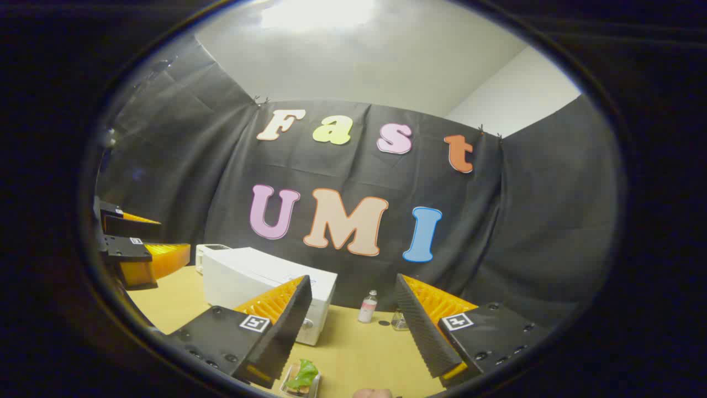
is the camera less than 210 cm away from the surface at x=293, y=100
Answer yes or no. yes
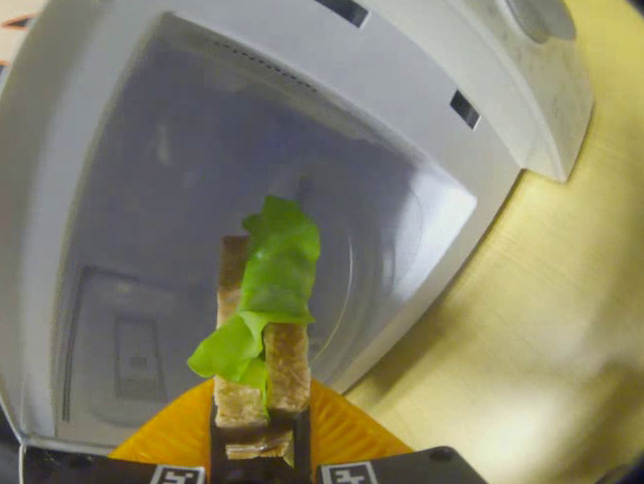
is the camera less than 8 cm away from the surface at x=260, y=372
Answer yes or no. no
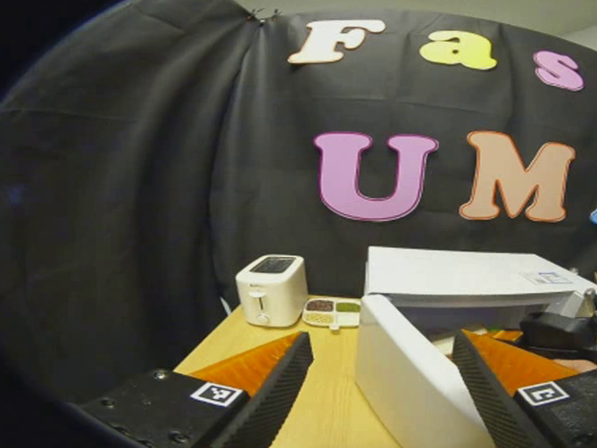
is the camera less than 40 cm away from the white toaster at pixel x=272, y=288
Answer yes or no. no
